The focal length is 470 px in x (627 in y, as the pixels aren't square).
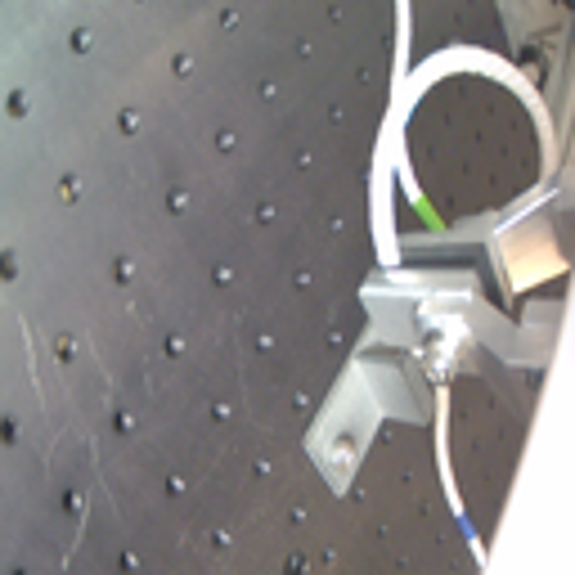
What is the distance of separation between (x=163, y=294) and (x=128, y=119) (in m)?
0.044

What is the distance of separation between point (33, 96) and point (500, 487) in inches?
12.18

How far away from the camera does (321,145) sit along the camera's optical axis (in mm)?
186

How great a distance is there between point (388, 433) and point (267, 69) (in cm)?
13.3

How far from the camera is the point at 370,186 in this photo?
20.4 cm

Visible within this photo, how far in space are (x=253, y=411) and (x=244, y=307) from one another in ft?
0.092

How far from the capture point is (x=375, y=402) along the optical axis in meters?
0.202

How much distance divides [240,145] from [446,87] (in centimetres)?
14.2

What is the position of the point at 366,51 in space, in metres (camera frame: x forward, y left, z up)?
(0.204, -0.038, 0.081)

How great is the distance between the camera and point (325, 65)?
0.618 feet

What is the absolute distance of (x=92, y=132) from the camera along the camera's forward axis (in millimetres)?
131

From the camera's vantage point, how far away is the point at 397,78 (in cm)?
20.9

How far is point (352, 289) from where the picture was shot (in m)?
0.197

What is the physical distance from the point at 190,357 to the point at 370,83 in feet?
0.407

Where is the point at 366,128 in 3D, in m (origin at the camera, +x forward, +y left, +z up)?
(0.203, -0.037, 0.053)

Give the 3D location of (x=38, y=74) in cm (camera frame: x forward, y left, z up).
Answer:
(12.0, 7.1, 4.6)

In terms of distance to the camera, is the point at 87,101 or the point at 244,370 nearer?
the point at 87,101

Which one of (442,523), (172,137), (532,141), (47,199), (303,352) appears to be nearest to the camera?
(47,199)

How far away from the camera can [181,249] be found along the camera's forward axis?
15.0cm

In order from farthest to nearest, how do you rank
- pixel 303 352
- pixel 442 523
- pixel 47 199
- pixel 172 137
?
pixel 442 523 > pixel 303 352 > pixel 172 137 > pixel 47 199

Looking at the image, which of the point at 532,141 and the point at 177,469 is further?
the point at 532,141

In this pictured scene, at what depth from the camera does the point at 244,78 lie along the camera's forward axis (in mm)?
164

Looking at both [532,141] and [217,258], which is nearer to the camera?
[217,258]
